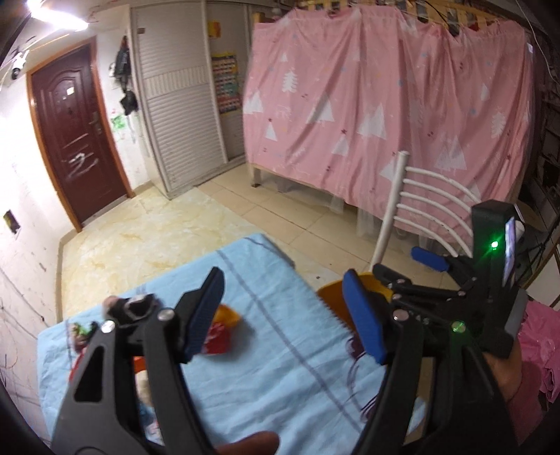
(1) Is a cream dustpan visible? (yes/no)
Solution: no
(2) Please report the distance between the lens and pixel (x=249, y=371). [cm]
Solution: 20.6 centimeters
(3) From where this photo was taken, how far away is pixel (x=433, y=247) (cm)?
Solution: 111.4 centimeters
